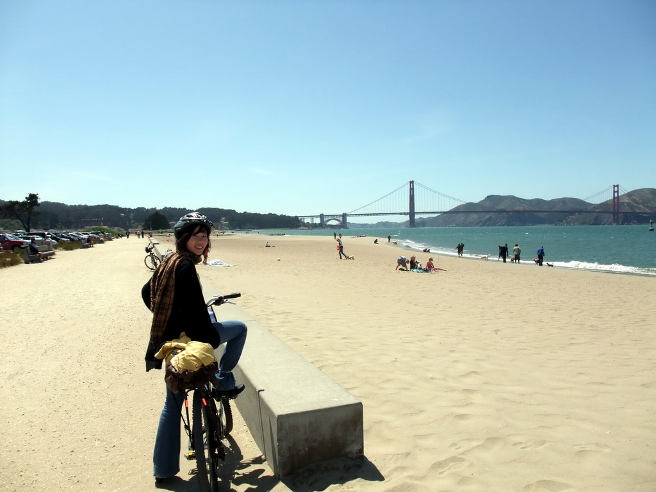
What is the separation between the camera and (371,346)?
215 inches

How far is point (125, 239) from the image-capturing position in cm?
5531

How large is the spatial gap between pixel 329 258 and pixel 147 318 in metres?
18.2

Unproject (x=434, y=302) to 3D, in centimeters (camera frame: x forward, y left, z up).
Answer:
(928, -219, -116)

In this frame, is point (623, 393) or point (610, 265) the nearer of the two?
point (623, 393)

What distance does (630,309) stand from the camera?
8.95 meters

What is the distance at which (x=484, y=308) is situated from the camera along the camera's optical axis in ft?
28.0

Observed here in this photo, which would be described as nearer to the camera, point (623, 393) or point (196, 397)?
point (196, 397)

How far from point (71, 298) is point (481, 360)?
332 inches

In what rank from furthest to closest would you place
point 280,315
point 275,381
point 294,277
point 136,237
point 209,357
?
point 136,237 → point 294,277 → point 280,315 → point 275,381 → point 209,357

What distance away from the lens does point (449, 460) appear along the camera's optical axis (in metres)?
2.74

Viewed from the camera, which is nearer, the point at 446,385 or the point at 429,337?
the point at 446,385

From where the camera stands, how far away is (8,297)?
31.5 feet

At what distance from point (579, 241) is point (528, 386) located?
61.9 metres

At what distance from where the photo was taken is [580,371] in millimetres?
4562

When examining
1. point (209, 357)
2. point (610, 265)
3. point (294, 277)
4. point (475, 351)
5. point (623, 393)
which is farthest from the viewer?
point (610, 265)

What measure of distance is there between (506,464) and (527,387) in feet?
5.12

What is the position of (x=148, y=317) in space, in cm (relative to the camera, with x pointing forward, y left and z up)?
(748, 299, -119)

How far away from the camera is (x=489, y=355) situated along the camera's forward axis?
201 inches

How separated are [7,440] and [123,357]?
81.5 inches

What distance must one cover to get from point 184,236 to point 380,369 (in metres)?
2.72

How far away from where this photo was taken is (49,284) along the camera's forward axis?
11734 millimetres

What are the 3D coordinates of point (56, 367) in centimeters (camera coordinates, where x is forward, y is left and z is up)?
(489, 296, -132)
